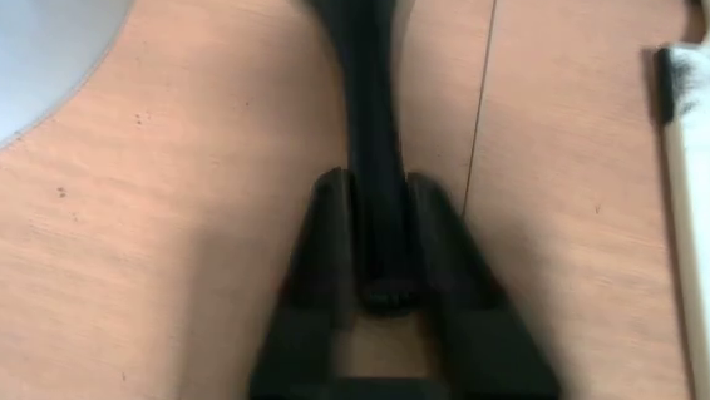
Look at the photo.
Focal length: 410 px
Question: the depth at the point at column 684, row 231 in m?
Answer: 0.144 m from the camera.

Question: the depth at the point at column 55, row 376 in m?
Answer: 0.116 m from the camera.

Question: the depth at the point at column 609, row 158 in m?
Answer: 0.160 m from the camera.

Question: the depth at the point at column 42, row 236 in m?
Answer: 0.129 m from the camera.

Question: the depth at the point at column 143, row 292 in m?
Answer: 0.126 m from the camera.

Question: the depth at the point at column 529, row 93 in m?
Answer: 0.167 m from the camera.

